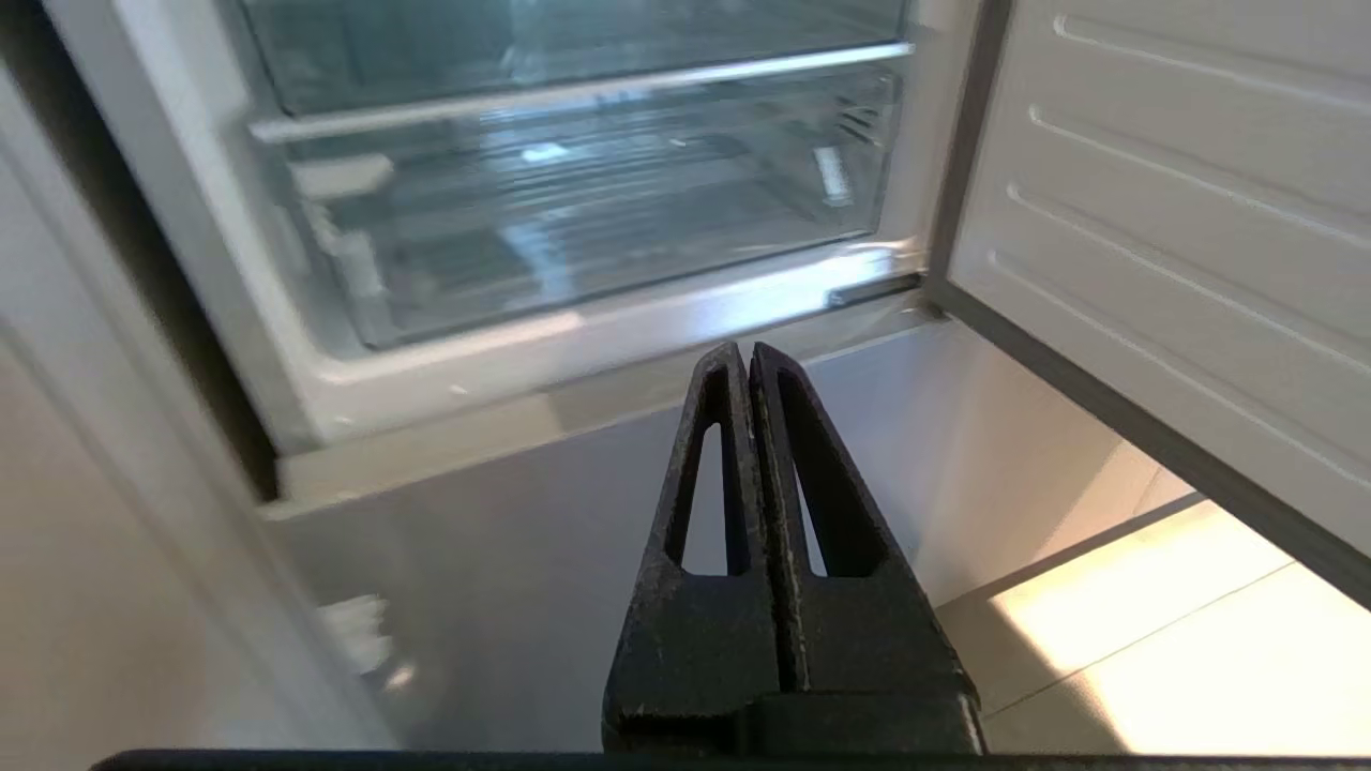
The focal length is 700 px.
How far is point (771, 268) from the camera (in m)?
0.597
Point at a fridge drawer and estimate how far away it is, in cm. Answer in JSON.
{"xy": [493, 215], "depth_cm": 48.7}
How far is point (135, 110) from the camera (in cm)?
36.2
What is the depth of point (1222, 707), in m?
1.095
